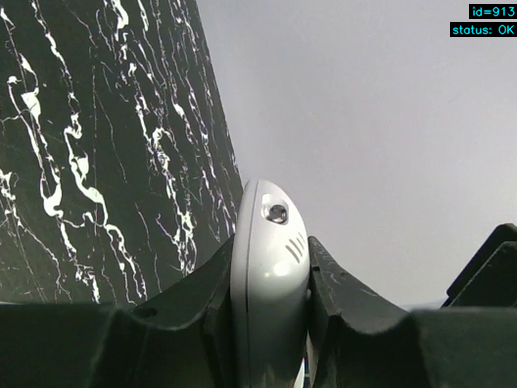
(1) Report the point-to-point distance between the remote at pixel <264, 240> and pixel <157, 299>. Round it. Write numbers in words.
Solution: Three centimetres.
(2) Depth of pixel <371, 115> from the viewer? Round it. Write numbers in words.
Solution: Sixty-nine centimetres.
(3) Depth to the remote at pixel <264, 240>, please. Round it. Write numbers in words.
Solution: Nine centimetres.
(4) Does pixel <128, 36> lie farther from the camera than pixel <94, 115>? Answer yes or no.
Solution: Yes.
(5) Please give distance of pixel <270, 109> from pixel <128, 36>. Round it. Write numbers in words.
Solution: Thirty-four centimetres.
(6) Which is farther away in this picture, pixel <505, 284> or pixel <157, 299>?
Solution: Pixel <505, 284>.
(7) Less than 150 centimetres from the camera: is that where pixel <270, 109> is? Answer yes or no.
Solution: Yes.
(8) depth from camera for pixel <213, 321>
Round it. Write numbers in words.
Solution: Seven centimetres.
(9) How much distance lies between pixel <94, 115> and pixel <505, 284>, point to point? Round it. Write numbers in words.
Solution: Thirty-four centimetres.
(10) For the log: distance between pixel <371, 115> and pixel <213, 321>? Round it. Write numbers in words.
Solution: Sixty-eight centimetres.
